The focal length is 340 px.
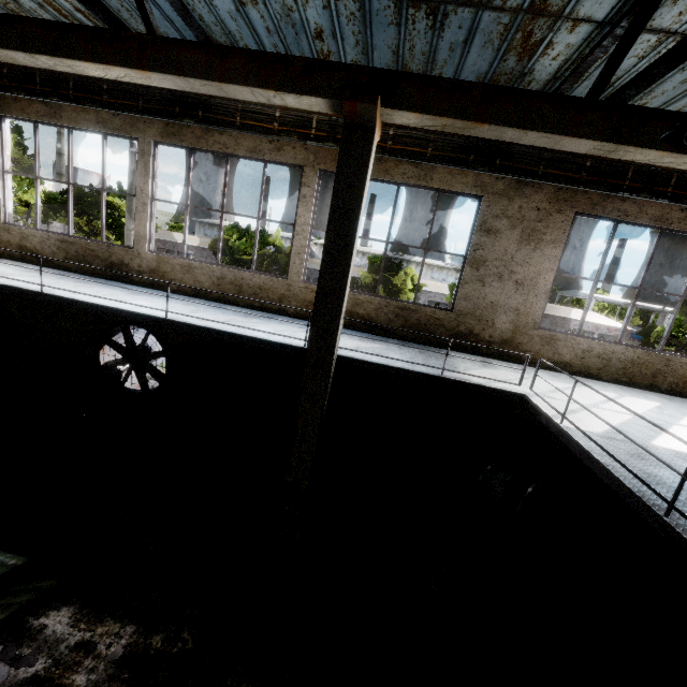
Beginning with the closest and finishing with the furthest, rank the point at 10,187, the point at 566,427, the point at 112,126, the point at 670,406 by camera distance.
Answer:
the point at 566,427 < the point at 670,406 < the point at 112,126 < the point at 10,187

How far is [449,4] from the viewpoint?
5.04 m

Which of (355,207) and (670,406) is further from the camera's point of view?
(670,406)

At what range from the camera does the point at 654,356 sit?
25.8 ft

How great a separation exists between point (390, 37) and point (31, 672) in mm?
10706

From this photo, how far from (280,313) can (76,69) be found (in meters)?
5.51

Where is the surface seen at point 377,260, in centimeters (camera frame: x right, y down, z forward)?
(236, -581, 2398)

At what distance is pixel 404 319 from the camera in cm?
837

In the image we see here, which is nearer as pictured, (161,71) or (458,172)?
(161,71)

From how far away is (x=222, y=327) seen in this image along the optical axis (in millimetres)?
6477

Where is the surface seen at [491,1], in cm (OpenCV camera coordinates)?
(208, -483, 485)

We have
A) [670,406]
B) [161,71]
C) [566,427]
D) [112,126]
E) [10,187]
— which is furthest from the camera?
[10,187]

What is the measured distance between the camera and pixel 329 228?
5.16m

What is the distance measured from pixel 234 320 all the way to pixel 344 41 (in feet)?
18.5

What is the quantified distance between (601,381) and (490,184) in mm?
5297

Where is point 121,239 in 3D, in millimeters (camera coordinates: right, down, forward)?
(-16324, -7629, 25297)

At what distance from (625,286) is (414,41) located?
21.9ft

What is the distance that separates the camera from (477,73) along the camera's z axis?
6484 millimetres

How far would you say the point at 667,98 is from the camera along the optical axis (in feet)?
20.2

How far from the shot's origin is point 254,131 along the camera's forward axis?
25.6 ft

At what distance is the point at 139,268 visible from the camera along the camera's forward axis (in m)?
8.90

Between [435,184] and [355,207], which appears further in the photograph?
[435,184]

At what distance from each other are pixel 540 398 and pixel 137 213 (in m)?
9.85
